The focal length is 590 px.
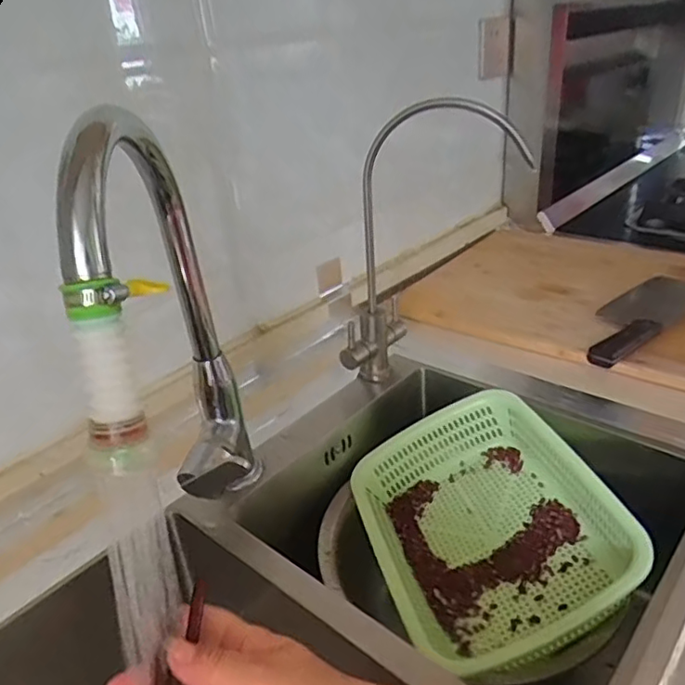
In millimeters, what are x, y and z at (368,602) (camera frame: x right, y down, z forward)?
(24, 235, 538)

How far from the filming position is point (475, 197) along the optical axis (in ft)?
3.94

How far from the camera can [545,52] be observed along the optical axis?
3.731ft

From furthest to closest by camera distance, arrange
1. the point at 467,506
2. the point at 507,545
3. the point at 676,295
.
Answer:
the point at 676,295 > the point at 467,506 > the point at 507,545

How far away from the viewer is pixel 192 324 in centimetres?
52.5

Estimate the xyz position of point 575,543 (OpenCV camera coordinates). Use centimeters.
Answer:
(22.5, 19.5, 57.6)

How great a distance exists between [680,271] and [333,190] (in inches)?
21.65

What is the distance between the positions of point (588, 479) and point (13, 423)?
53.6 cm

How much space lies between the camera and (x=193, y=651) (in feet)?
1.12

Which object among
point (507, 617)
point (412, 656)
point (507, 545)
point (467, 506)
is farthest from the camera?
point (467, 506)

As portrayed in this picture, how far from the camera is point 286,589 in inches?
18.80

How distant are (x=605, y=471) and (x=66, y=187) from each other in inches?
24.35

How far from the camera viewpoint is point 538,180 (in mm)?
1135

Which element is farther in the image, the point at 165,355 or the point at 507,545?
the point at 165,355

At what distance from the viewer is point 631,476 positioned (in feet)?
2.16

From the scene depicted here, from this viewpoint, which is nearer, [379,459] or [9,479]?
[9,479]

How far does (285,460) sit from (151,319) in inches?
9.18

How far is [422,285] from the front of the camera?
0.95m

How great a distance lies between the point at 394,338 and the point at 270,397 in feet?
0.56

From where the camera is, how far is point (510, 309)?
85.8 cm

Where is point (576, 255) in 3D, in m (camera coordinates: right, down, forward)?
(0.402, -0.149, 1.020)

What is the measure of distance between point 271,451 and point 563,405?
1.086 feet

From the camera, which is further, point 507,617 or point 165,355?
point 165,355
